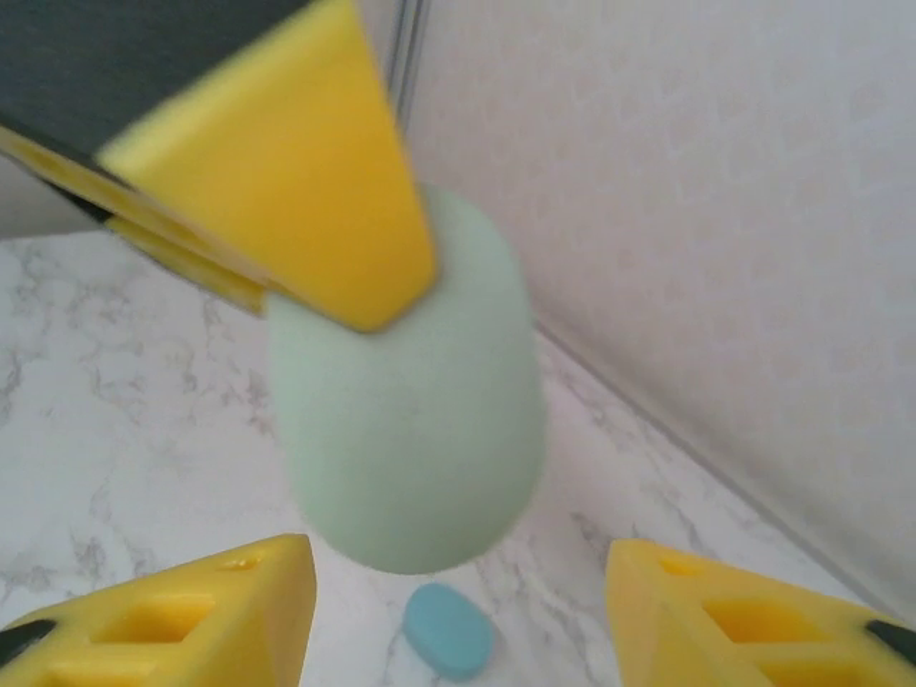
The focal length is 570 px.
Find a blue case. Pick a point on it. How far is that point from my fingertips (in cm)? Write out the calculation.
Where the fingertips would meet: pixel (460, 562), depth ≈ 9.3 cm
Blue case: pixel (448, 631), depth ≈ 34.5 cm
Forward = object depth - fingertip depth = 34.5 - 9.3 = 25.2 cm
Right of the fingertips ≈ -0.6 cm
Down from the fingertips ≈ 13.9 cm
Straight-line distance = √(forward² + right² + down²) = √(25.2² + (-0.6)² + 13.9²) = 28.8 cm
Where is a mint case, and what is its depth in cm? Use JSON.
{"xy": [415, 444], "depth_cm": 7.8}
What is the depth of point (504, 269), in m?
0.085
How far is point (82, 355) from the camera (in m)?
0.480
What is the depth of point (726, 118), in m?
0.495
